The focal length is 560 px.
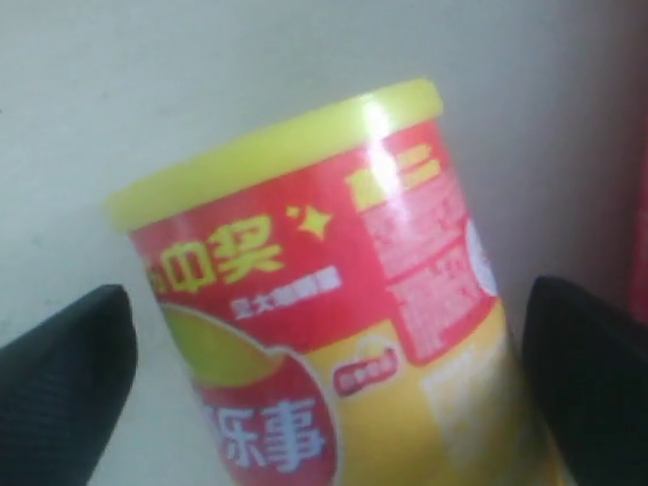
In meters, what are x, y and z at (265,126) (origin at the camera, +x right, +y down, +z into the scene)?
(-0.015, -0.031, 0.146)

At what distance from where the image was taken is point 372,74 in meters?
0.147

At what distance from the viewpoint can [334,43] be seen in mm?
146

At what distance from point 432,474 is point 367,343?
0.073 feet

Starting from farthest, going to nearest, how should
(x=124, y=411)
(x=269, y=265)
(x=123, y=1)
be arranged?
1. (x=123, y=1)
2. (x=124, y=411)
3. (x=269, y=265)

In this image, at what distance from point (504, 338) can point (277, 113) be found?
0.084 meters

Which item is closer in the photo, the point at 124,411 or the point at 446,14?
the point at 124,411

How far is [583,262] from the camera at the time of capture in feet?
0.507

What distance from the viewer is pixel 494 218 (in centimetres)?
15.2

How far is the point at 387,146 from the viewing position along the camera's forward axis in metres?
0.078

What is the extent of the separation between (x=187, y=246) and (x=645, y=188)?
128 millimetres

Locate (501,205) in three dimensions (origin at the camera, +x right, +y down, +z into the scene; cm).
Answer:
(4.8, -1.0, 15.2)

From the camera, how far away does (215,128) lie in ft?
0.477

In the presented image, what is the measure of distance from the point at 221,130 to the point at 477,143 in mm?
68

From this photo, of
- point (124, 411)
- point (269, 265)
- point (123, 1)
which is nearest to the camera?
point (269, 265)

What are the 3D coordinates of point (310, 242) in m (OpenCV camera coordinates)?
(-0.002, 0.000, 0.076)

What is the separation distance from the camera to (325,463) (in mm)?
84

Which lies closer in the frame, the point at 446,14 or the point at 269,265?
the point at 269,265

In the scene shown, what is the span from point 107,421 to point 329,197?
0.059m

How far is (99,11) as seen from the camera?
142 millimetres

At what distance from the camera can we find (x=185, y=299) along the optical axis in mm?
85

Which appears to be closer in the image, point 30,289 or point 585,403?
point 585,403
